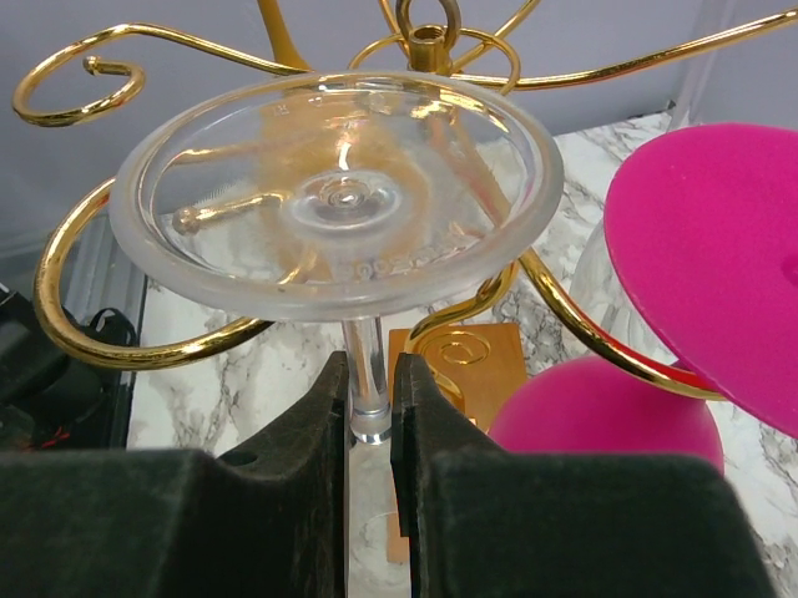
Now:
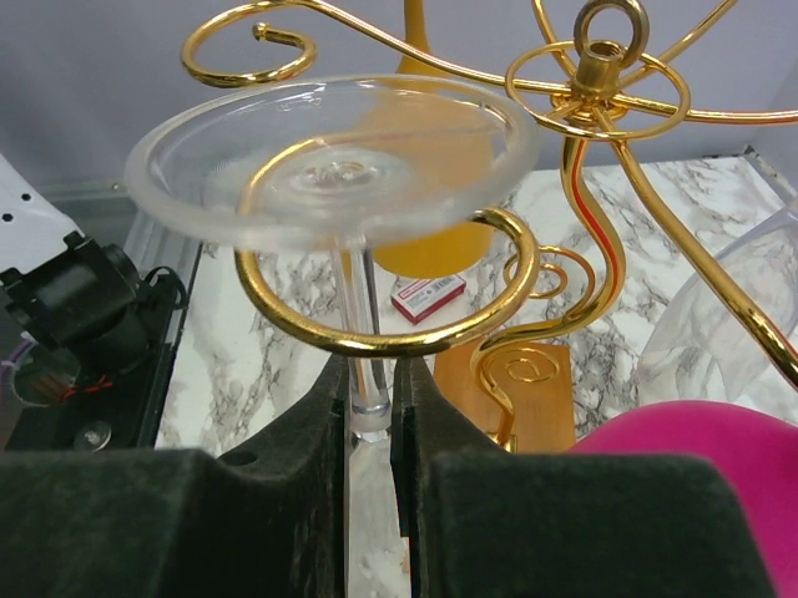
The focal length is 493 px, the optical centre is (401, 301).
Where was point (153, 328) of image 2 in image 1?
[106, 371]
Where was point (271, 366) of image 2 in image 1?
[229, 390]
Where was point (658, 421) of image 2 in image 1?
[550, 382]
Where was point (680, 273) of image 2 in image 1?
hidden
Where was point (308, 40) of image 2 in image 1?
[134, 67]
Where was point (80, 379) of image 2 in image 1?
[36, 435]
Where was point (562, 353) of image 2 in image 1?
[505, 330]
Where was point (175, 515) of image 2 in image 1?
on the gripper
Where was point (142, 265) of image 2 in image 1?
[88, 310]
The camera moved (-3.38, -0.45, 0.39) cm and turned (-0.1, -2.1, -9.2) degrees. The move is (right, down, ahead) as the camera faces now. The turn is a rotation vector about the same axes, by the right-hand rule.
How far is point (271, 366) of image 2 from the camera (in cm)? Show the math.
In image 1: (229, 390)
Lens distortion: small
With the camera's turn undone = (229, 390) rotated by (0.1, 2.1, 9.2) degrees = (237, 361)
Disparity in x = 237 - 271 = -34 px
Pixels from centre = 237 - 401 = -164 px
Depth = (focal length * move right - pixels from centre * move ahead) / disparity = (493 * (-3.38) - (-164) * 0.39) / (-34) = (-1666.34 - (-63.96)) / (-34) = -1602.38 / (-34) = 47.1 cm
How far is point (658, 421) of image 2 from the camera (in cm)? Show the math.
In image 1: (550, 382)
Lens distortion: small
With the camera's turn undone = (550, 382) rotated by (0.1, 2.1, 9.2) degrees = (555, 407)
Disparity in x = 555 - 658 = -103 px
Pixels from centre = 555 - 401 = 154 px
Depth = (focal length * move right - pixels from centre * move ahead) / disparity = (493 * (-3.38) - 154 * 0.39) / (-103) = (-1666.34 - 60.06) / (-103) = -1726.4 / (-103) = 16.8 cm
